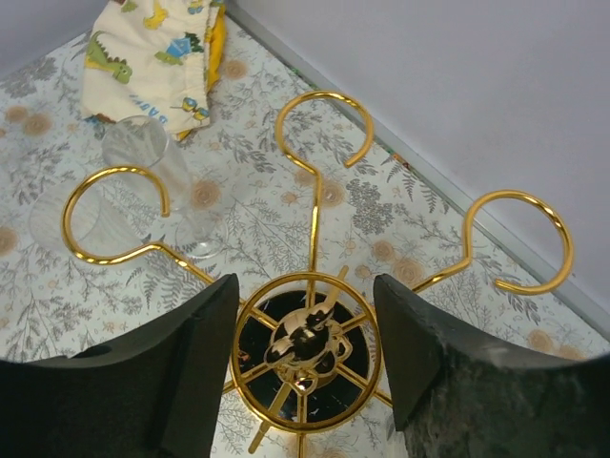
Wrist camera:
1. How much farther than point 201,405 is point 2,253 from the camera (mm)?
379 millimetres
2. Given point 199,330 and point 408,144, return the one closer to the camera.
point 199,330
3. What's the distance to point 390,269 from the camera position (mm)?
476 millimetres
4. Is point 505,307 further away from the camera than point 203,128?
no
5. Kindly provide the distance between point 2,253 and point 201,405. In mm, please.
527 millimetres
